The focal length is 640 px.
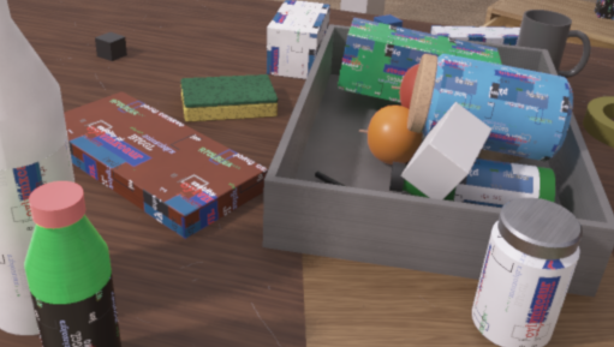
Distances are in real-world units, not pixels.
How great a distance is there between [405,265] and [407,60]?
289 millimetres

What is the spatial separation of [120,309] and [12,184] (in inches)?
5.89

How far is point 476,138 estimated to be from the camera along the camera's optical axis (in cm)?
57.4

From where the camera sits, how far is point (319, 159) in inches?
28.65

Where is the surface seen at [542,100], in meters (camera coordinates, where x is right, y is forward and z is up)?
(0.226, 0.604, 0.070)

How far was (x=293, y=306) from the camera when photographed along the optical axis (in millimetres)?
540

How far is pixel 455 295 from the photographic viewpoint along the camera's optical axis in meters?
0.559

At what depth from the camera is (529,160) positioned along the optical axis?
74.9 centimetres

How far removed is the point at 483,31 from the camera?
1003 millimetres

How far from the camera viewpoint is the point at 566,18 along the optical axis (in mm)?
881

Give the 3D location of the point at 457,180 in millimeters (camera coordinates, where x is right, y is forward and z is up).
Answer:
(131, 555, -6)

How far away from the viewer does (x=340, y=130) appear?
2.578 feet

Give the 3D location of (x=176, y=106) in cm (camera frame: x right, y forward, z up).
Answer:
(-16.7, 82.2, 8.6)

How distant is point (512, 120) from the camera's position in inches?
23.94
